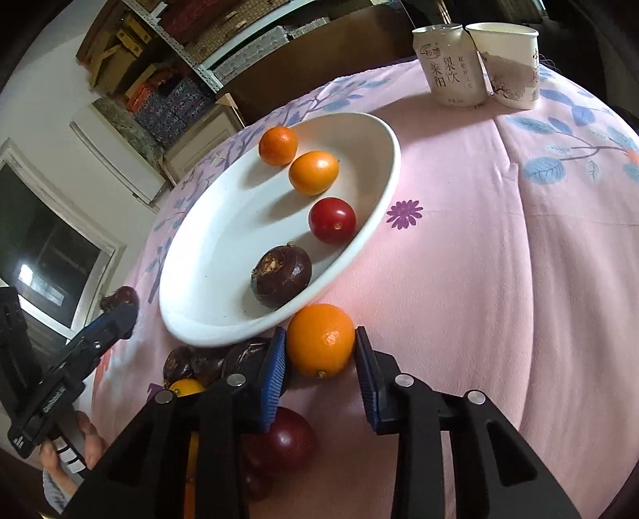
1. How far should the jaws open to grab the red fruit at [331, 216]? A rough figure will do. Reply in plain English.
Looks like 28 millimetres.
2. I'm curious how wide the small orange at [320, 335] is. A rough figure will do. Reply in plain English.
I'd put it at 31 millimetres.
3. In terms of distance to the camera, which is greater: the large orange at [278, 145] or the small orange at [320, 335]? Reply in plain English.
The large orange, by depth.
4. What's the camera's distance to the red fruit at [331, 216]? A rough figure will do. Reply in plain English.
Roughly 137 millimetres.
